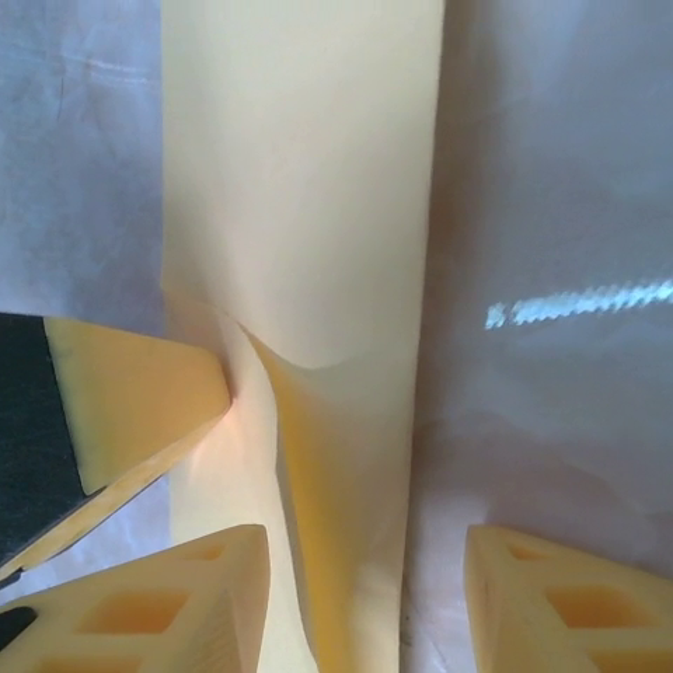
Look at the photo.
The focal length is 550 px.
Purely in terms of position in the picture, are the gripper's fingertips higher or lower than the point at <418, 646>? In the picture, the gripper's fingertips appear higher than the point at <418, 646>.
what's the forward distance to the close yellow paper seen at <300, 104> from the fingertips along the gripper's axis 4.0 cm more.
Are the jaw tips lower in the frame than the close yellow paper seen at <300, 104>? Yes.
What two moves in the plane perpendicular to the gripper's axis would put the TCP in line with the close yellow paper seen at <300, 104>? Move the gripper 1.2 cm left and 6.8 cm up.
